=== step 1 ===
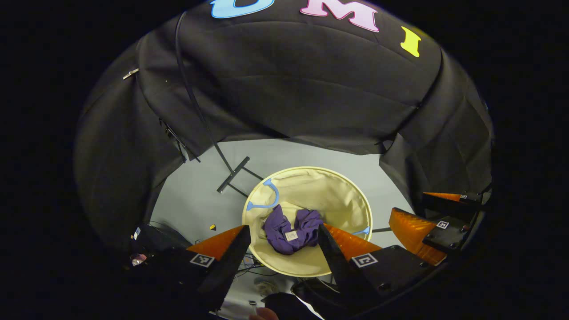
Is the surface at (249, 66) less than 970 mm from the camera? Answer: Yes
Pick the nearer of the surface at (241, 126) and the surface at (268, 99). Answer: The surface at (268, 99)
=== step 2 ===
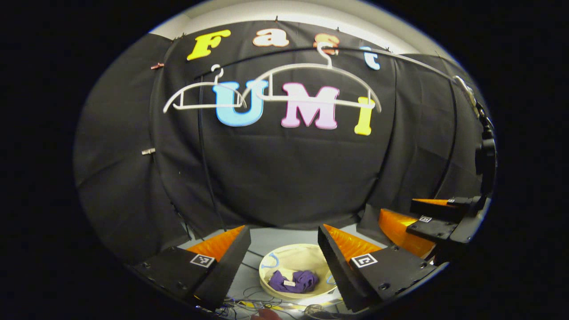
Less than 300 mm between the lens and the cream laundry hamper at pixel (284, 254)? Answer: No
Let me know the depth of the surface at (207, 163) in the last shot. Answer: 871 mm
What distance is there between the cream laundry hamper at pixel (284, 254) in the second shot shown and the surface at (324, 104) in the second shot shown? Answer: 997 mm
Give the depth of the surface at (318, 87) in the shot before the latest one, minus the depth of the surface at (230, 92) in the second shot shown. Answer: -151 mm
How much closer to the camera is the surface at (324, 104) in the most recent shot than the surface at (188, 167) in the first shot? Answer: 154 mm
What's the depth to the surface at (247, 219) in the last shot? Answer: 1079 mm
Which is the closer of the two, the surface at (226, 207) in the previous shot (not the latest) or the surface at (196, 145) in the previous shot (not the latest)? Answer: The surface at (226, 207) in the previous shot (not the latest)
